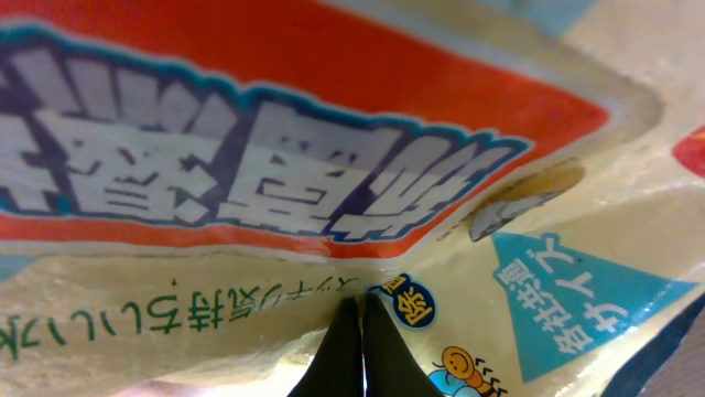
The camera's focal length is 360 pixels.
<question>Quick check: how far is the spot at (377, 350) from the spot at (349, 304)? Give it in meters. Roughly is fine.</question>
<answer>0.02 m.</answer>
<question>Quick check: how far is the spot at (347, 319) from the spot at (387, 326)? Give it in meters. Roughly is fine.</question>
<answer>0.01 m.</answer>
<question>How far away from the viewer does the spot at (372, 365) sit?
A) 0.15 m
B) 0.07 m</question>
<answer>B) 0.07 m</answer>
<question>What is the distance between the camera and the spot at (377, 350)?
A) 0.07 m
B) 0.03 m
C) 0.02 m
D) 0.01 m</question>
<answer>A) 0.07 m</answer>
